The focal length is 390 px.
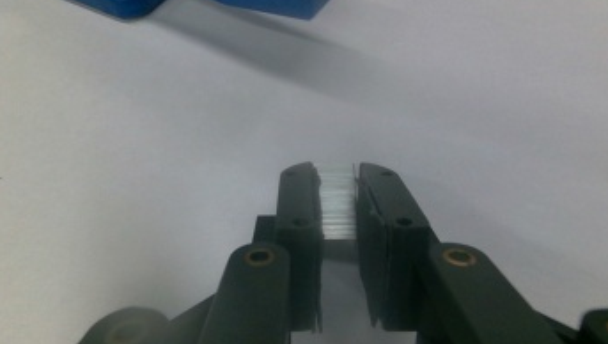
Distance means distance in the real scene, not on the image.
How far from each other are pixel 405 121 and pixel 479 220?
0.041 m

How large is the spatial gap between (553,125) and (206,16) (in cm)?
14.1

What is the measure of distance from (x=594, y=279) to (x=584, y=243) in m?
0.010

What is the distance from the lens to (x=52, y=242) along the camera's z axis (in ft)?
0.383

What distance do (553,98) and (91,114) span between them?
0.168 metres

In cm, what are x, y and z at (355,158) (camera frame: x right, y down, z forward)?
(1.7, -0.4, 12.7)

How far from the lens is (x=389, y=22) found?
159 mm

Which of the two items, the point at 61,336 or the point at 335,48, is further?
the point at 335,48

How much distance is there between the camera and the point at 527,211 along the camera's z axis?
0.116 metres

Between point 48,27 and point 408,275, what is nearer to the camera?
point 408,275

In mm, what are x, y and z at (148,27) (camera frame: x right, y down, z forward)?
(-67, -62, 164)

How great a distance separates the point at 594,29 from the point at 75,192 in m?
0.203

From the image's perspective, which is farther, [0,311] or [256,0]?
[256,0]

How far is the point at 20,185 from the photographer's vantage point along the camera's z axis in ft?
0.418

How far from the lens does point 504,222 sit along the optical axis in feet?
0.374

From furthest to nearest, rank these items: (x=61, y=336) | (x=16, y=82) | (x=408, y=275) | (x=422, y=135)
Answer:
(x=16, y=82), (x=422, y=135), (x=61, y=336), (x=408, y=275)

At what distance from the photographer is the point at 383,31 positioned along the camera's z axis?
0.515 ft

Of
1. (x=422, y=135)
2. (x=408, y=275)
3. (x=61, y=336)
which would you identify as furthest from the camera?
(x=422, y=135)

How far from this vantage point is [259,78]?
147mm

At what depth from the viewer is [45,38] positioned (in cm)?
16.3

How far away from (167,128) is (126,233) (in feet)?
0.130

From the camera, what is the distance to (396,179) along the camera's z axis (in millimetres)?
89

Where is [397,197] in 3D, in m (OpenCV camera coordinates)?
(0.020, 0.005, 0.082)
